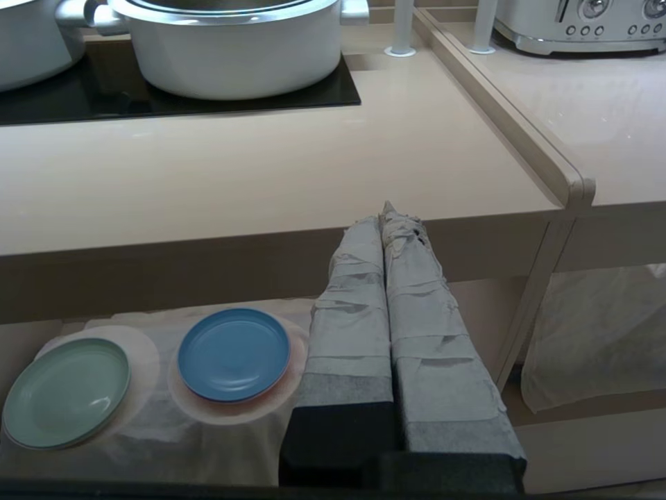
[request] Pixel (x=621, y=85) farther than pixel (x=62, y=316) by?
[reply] ~20.9 cm
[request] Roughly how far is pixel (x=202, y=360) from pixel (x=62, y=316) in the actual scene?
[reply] ~34.3 cm
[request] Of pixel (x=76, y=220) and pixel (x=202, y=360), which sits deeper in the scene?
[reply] Pixel (x=202, y=360)
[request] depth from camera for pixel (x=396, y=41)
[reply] ~75.8 cm
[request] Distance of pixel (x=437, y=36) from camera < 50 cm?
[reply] No
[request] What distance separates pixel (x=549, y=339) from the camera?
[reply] ~73.8 cm
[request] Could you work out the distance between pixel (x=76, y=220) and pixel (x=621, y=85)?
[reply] ~75.8 cm
